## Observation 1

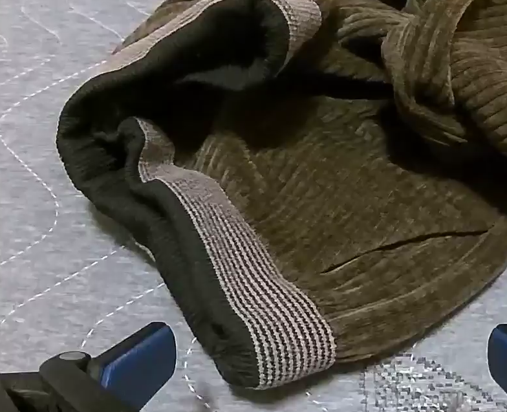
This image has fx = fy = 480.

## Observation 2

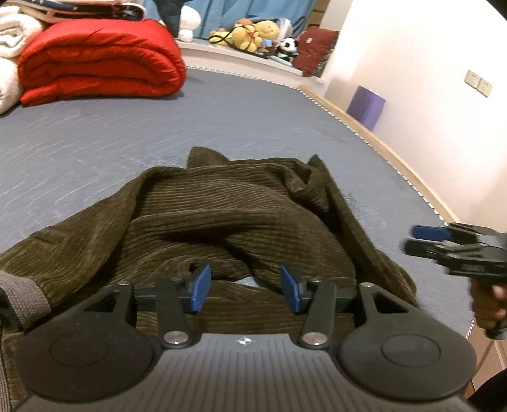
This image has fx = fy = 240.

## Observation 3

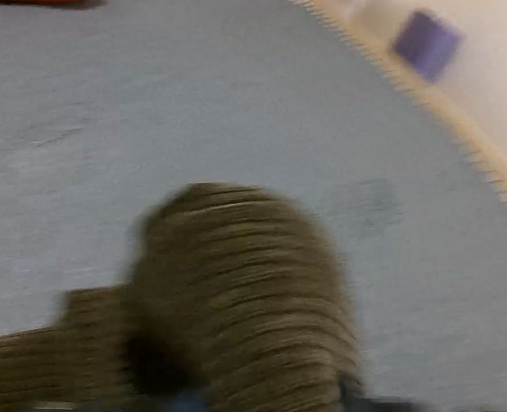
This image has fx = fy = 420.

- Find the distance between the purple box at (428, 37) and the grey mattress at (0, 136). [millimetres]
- About 1431 millimeters, straight-line.
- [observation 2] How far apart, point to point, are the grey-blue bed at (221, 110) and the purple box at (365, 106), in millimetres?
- 1002 millimeters
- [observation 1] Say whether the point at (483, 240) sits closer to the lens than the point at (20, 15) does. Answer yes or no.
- Yes
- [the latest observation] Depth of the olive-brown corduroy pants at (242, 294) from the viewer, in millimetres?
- The depth is 101 millimeters.
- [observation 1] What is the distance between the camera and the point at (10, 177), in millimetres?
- The point at (10, 177) sits about 300 millimeters away.
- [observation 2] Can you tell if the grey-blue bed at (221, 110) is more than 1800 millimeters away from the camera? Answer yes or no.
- No
